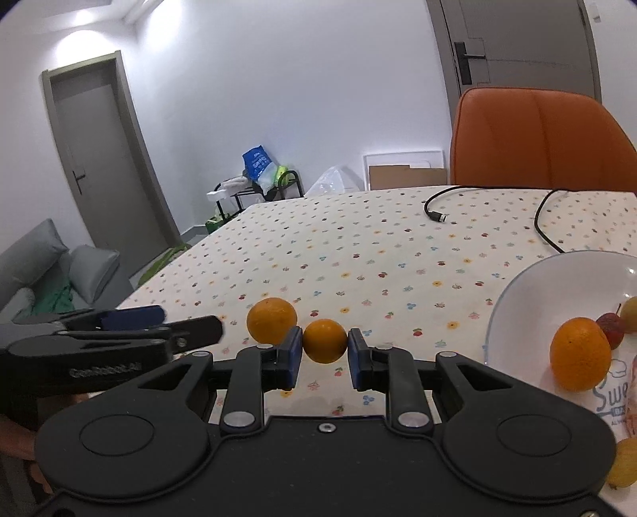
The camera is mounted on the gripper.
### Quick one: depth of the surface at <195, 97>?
The camera is 190.8 cm from the surface at <195, 97>.

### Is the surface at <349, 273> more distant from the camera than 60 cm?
No.

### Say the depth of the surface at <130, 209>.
It's 226.6 cm away.

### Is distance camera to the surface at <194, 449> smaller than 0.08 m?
Yes.

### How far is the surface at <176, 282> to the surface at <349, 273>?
Estimated: 23.5 cm.

